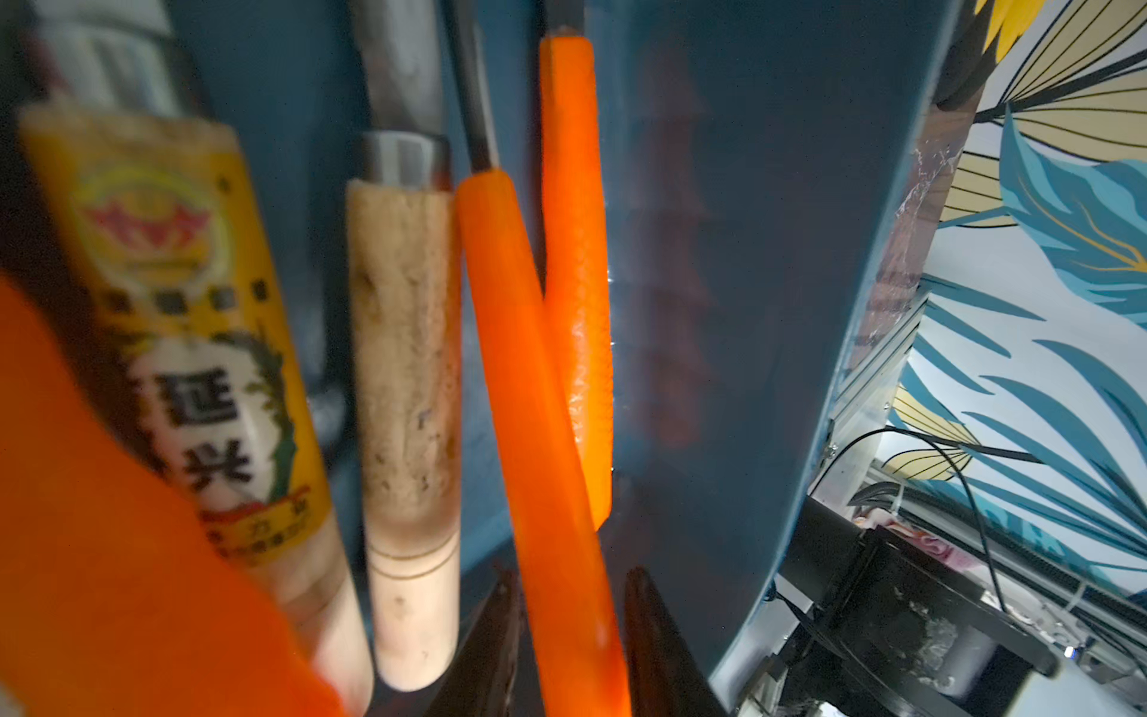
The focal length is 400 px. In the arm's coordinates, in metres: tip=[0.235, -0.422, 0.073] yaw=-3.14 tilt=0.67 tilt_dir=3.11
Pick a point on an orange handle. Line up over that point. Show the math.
Orange handle: at (571, 160)
Where the gripper would land: (475, 463)
Error right in the image: about 0.031 m
Error up in the image: about 0.083 m
Image right, in the arm's axes = (cos(yaw), sin(yaw)) = (cos(-3.14), sin(-3.14)) = (-1.000, -0.002)
Image up, in the arm's axes = (-sin(yaw), cos(yaw)) = (0.002, -1.000)
Move = error right * image right + error up * image up = 0.031 * (-1.000, -0.002) + 0.083 * (0.002, -1.000) = (-0.031, -0.083) m
Target = tip + move = (0.235, -0.422) + (-0.031, -0.083) = (0.204, -0.505) m
Length of the move = sqrt((-0.031)^2 + (-0.083)^2) = 0.089 m
Lined up to begin with (within 0.02 m)? 0.089 >= 0.02, so no
